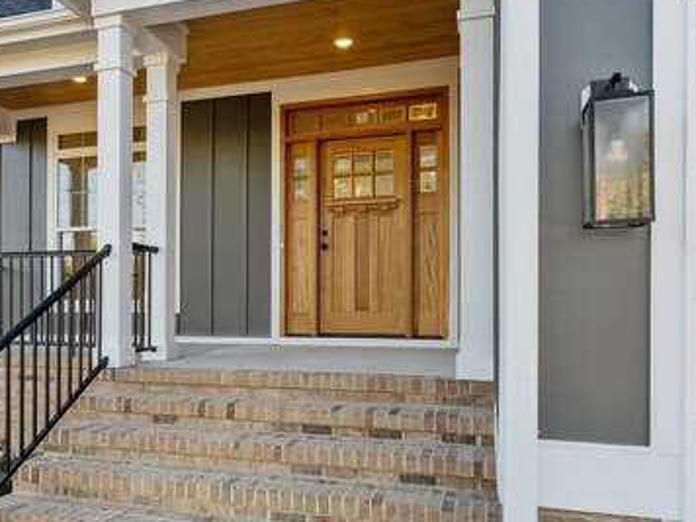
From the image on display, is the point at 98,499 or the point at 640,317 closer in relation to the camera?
the point at 640,317

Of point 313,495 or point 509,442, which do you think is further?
point 313,495

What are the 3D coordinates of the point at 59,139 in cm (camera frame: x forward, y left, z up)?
(642, 305, 130)

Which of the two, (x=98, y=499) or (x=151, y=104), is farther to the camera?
(x=151, y=104)

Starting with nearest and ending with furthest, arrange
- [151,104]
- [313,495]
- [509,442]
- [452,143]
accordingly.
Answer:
[509,442], [313,495], [151,104], [452,143]

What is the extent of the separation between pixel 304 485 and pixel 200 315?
345cm

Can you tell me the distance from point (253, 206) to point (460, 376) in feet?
10.3

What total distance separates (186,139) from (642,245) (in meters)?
4.90

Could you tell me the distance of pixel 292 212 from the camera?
5.93 meters

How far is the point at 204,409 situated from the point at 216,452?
0.36m

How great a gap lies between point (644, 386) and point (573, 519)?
453 mm

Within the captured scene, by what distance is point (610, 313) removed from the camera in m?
2.06

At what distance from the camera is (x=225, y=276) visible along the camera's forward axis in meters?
5.99

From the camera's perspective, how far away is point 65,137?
253 inches

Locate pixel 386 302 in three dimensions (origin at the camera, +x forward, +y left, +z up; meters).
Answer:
(5.75, -0.31, -0.37)

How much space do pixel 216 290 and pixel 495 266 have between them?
3.51m

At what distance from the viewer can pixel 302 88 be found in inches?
232

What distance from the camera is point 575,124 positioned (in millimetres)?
2109

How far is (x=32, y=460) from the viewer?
3.10m

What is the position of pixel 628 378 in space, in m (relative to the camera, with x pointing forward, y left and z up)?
(2.05, -0.81, -0.35)

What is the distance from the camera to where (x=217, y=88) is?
6.04 m

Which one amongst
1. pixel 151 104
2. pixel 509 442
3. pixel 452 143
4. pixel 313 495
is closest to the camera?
pixel 509 442

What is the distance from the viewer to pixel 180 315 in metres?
6.08
